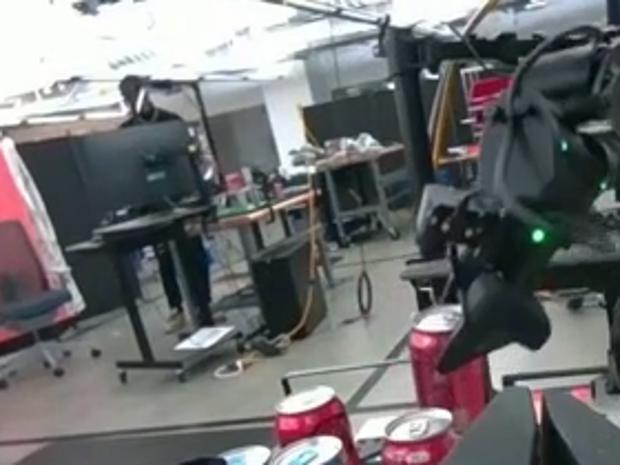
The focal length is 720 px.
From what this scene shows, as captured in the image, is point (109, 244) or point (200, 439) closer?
point (200, 439)

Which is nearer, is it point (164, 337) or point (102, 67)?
point (164, 337)

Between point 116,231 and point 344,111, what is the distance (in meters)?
2.17

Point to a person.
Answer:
(151,114)

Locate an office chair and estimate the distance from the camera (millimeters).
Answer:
(7, 288), 5175 millimeters

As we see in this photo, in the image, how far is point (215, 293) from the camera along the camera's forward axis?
5375 millimetres

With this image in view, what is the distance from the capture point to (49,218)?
5425 mm

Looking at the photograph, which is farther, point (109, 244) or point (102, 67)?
point (102, 67)

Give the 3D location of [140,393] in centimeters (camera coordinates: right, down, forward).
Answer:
(-93.7, 92.4, 432.5)

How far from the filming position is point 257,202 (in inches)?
209.51

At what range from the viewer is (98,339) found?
18.151ft

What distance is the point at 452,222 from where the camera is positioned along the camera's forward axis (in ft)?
1.74

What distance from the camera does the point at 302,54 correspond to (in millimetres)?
5779

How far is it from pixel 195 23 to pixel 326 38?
3.137ft

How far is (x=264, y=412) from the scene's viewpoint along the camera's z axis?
3.54 m

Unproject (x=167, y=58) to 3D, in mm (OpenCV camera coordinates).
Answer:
(-1012, -1278, 5825)

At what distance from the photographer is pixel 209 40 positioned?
578.8 centimetres

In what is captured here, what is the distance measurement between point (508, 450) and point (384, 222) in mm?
6027

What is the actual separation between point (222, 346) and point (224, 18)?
2.54 metres
